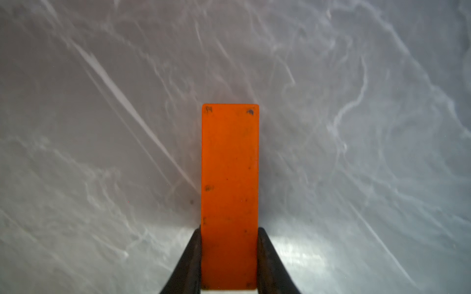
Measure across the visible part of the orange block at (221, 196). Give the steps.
True size ≈ 2.8 cm
Edges: (201, 196), (258, 197)
Size in pixels = √((258 - 201)² + (197 - 196)²) = 57 px
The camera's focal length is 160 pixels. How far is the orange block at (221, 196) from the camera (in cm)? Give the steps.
Depth = focal length × true size / size in pixels = 160 × 2.8 / 57 = 7.9 cm
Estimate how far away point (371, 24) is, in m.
0.088
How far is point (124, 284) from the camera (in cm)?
11.4
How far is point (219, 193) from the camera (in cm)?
8.3
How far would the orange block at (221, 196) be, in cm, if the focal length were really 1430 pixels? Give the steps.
Depth = focal length × true size / size in pixels = 1430 × 2.8 / 57 = 70.2 cm
